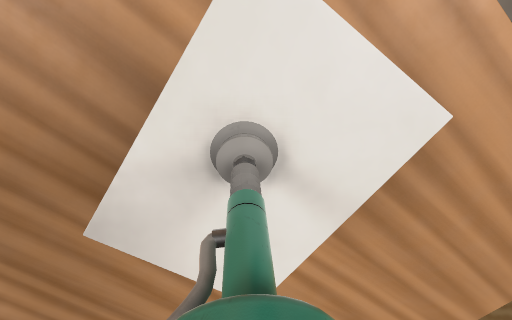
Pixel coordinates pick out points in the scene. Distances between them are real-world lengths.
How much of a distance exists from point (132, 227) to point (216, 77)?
12.8 cm

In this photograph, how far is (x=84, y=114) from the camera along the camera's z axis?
0.35 meters

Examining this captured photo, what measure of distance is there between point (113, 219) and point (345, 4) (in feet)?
1.01

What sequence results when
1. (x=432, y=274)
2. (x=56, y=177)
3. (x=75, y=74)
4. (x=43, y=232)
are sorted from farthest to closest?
(x=432, y=274) > (x=43, y=232) > (x=56, y=177) > (x=75, y=74)

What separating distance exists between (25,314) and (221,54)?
64.7cm

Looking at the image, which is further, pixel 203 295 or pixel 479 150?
pixel 479 150

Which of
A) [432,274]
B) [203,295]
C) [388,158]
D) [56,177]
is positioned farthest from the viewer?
[432,274]

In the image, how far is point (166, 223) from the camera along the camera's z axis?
21.0 cm

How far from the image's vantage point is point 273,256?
231 millimetres

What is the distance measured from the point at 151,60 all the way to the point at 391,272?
1.702 ft

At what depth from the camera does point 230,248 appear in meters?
0.10

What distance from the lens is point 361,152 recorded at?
191mm

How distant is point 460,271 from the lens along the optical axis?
52.0 cm

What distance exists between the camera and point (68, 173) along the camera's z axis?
0.39 meters

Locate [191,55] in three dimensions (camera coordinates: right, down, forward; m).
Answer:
(-0.036, -0.058, 0.157)

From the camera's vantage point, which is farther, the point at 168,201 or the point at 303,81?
the point at 168,201

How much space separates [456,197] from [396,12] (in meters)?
0.30

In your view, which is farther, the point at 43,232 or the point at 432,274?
the point at 432,274

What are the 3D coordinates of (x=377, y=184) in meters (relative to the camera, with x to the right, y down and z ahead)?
(0.087, 0.018, 0.204)

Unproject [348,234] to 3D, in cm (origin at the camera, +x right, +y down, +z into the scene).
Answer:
(15.1, 12.2, 46.4)

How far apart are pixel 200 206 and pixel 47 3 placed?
10.90 inches

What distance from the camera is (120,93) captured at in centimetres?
34.0

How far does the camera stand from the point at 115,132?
363mm
